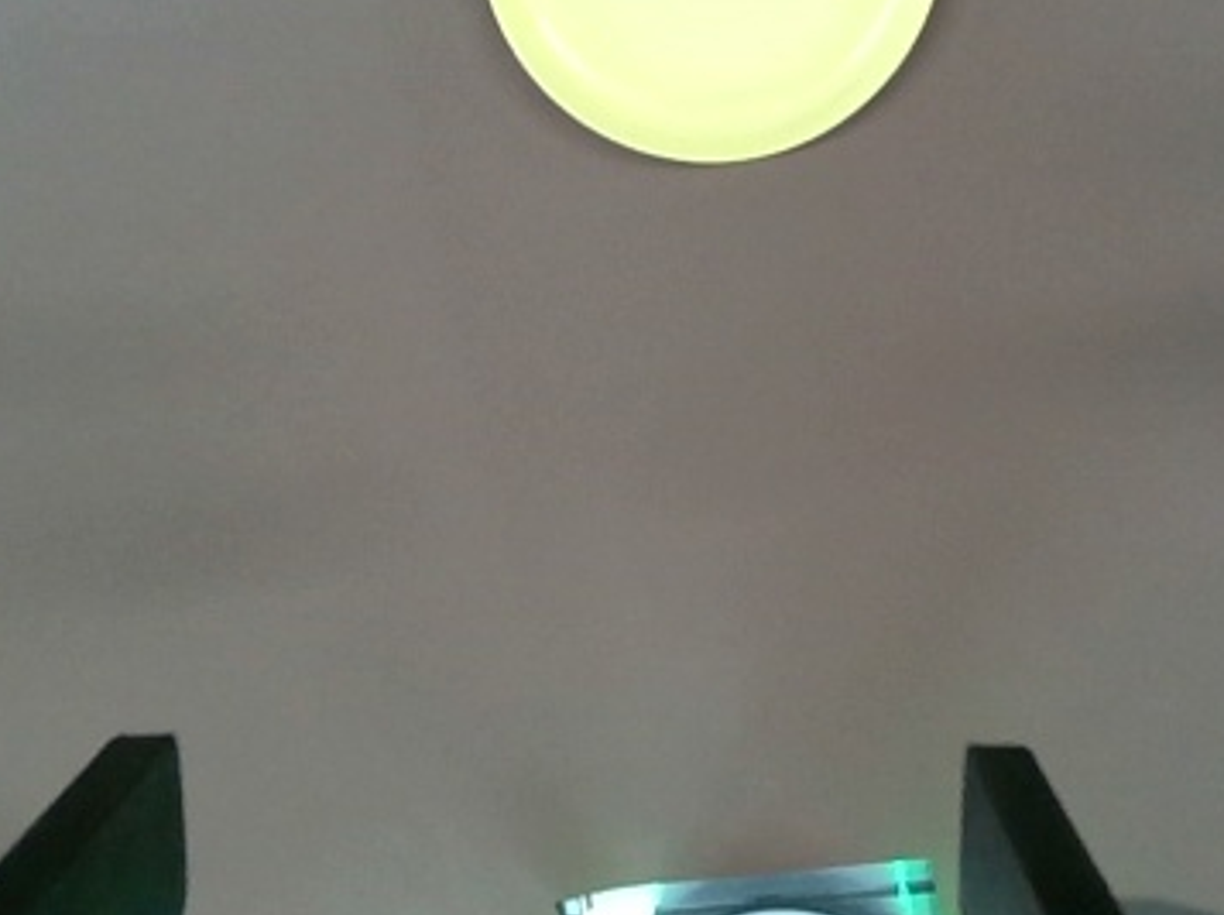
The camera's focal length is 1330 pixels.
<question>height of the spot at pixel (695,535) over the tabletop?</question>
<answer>0.000 metres</answer>
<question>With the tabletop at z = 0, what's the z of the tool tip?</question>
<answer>0.421 metres</answer>
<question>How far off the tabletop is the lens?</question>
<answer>0.557 metres</answer>
